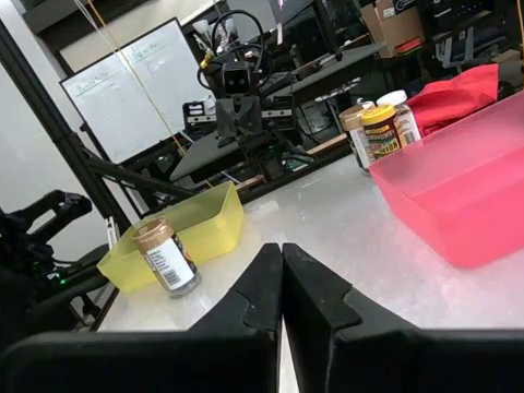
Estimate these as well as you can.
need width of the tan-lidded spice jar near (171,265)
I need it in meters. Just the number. 0.056
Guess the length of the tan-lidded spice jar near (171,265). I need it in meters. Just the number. 0.118
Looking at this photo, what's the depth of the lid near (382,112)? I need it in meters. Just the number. 0.506
